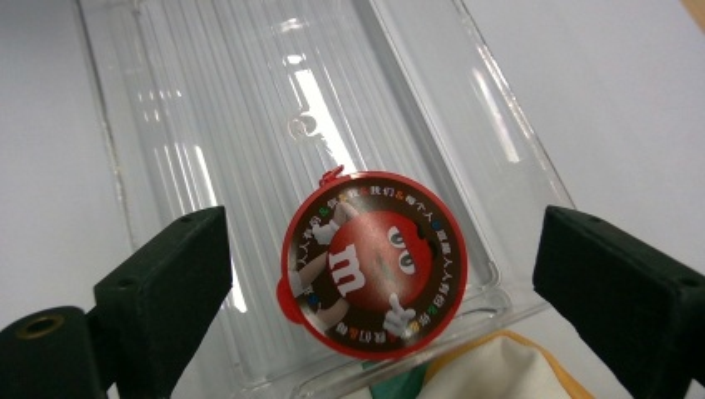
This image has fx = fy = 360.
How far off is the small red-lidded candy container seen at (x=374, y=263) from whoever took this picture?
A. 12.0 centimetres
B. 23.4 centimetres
A

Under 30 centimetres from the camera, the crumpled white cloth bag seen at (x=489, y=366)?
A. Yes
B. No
A

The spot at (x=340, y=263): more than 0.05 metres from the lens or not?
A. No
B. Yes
B

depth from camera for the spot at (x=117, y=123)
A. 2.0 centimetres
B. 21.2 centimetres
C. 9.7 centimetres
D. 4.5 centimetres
B

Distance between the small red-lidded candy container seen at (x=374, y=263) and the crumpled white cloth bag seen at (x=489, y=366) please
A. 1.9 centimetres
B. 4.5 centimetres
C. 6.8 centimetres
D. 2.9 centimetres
C

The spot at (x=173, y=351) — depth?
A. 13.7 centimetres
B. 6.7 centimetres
B

